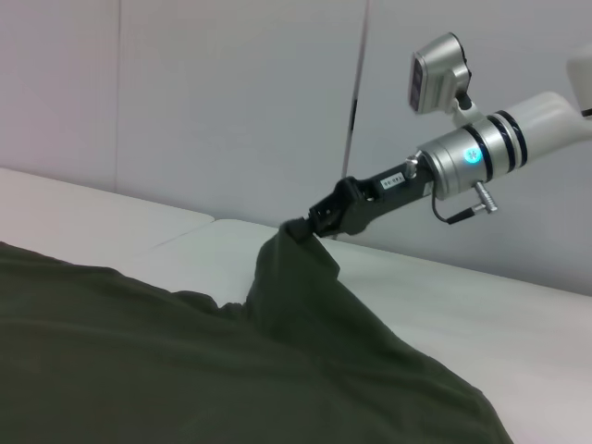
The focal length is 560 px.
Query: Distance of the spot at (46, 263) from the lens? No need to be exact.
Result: It's roughly 60 cm from the lens.
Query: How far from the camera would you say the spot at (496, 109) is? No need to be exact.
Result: 74 cm or so.
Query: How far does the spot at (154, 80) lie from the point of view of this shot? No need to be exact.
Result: Roughly 89 cm.
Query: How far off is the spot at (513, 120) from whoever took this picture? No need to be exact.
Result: About 51 cm from the camera.
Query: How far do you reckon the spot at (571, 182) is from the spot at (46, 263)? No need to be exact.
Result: 64 cm
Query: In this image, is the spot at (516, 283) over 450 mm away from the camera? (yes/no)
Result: yes
